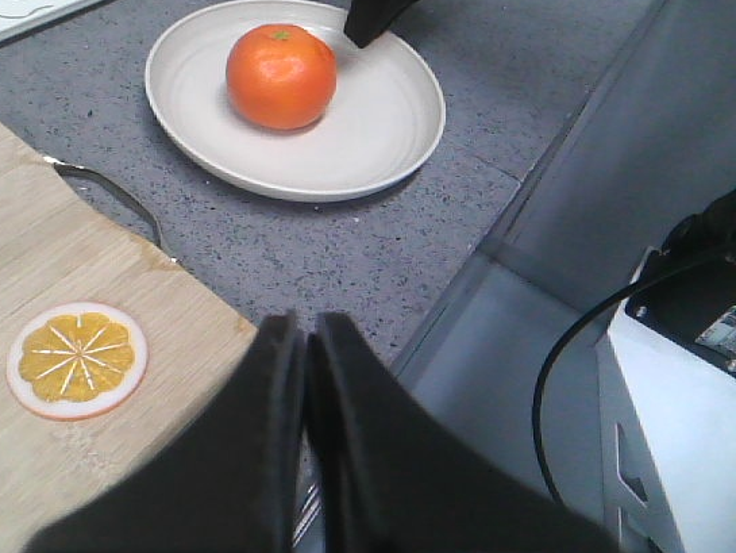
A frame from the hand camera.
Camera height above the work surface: 29.4 cm
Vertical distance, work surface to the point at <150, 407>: 1.8 cm
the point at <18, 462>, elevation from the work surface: 1.7 cm
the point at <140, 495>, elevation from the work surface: 22.4 cm
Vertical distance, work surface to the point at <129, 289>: 1.8 cm
